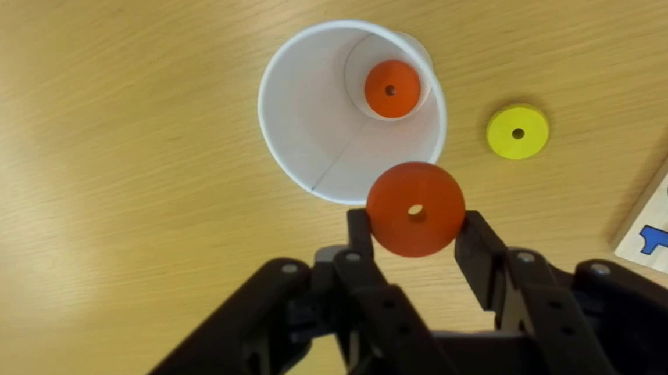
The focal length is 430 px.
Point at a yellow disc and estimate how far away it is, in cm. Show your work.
Position in the image: (504, 131)
Opposite edges: (518, 104), (518, 159)
Apparent size = 159 - 104 = 55 px
Physical size ~ 3.6 cm
Distance = focal length * physical size / apparent size = 430 * 3.6 / 55 = 28.1 cm
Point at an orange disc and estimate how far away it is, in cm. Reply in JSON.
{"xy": [415, 191], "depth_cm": 16.0}
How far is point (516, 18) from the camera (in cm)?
25.6
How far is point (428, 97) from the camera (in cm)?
28.0
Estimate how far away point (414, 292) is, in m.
0.362
